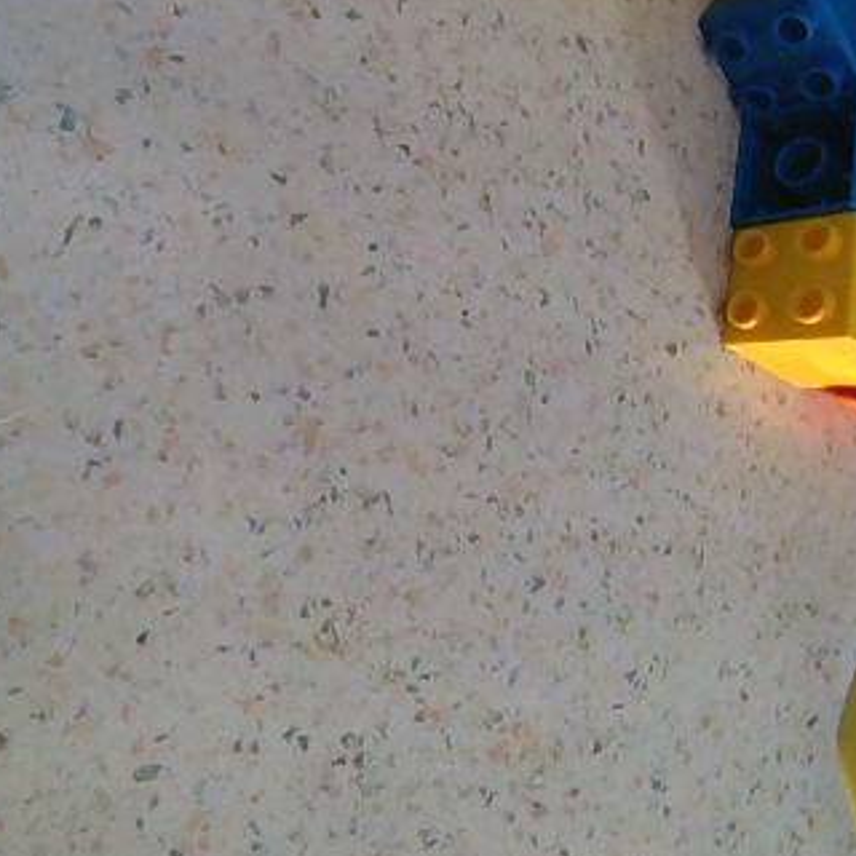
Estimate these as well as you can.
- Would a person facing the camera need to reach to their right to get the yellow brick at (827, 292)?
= no
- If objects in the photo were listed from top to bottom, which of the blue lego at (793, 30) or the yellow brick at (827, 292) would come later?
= the yellow brick
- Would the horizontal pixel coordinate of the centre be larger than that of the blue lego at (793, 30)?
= no
